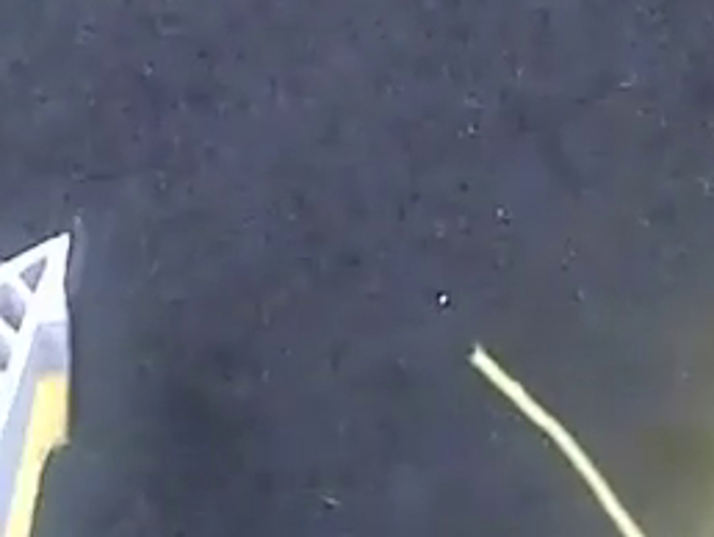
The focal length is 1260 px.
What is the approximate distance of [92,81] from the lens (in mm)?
154

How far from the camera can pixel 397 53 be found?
0.535 ft

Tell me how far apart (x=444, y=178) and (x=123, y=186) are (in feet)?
0.135

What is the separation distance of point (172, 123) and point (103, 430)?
38mm

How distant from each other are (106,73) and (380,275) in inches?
1.69

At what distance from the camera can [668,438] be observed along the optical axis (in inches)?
6.63

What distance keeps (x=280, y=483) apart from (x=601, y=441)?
41 mm

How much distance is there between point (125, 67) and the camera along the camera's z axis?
6.10 inches

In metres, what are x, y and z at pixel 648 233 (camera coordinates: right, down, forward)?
(0.038, -0.005, 0.169)

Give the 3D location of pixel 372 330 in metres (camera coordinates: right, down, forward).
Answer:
(0.002, 0.008, 0.161)

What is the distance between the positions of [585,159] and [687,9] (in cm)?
2.5

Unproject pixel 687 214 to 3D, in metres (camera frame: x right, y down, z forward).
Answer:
(0.043, -0.007, 0.170)

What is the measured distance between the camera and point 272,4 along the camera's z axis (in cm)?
16.0

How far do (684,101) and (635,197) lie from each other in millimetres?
15

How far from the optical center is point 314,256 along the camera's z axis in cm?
15.9

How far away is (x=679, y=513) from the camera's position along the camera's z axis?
0.168m

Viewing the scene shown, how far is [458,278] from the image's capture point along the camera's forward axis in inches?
6.43

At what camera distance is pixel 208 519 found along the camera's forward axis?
15.5 cm
